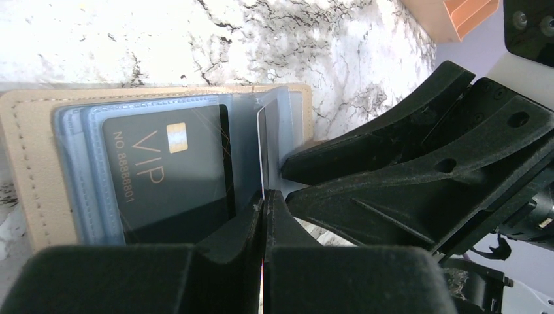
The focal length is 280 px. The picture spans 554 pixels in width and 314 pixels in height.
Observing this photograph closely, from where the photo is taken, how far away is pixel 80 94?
0.298 ft

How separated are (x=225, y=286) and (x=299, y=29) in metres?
0.173

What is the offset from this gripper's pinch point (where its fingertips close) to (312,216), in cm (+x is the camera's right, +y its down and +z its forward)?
(2.5, 1.2, 0.6)

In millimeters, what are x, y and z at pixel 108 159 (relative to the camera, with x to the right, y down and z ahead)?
(-57, 0, 93)

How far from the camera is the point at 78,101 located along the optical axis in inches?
3.51

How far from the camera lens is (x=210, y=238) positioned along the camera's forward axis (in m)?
0.083

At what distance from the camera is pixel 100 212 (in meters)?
0.093

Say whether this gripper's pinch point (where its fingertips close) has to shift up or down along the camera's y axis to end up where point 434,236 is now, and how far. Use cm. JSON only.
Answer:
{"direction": "down", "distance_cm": 2.1}

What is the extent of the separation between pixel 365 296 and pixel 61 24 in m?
0.109

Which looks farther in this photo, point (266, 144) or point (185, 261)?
point (266, 144)

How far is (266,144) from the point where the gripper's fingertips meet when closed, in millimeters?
28

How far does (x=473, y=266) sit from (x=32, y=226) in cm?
42.7

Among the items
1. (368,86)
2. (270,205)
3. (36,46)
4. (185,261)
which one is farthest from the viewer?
(368,86)

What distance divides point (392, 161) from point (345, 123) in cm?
8.7

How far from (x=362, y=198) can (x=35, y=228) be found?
133 millimetres

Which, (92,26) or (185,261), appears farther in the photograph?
(92,26)

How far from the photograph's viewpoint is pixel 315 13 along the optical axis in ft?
0.643

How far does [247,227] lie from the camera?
0.092 metres

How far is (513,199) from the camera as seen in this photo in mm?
136

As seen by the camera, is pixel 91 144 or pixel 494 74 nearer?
pixel 91 144

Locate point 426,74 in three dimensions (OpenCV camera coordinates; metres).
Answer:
(0.270, -0.159, 0.517)

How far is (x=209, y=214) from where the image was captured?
0.133 meters

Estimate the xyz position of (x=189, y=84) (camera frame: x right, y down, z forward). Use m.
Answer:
(-0.040, -0.034, 0.124)

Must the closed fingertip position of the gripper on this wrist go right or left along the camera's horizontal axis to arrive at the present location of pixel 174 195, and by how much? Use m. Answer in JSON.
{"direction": "left", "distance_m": 0.036}

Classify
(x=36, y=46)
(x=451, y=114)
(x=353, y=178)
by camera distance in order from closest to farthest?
(x=36, y=46) → (x=353, y=178) → (x=451, y=114)

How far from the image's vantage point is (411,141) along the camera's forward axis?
0.176 meters

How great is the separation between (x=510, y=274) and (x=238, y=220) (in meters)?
0.719
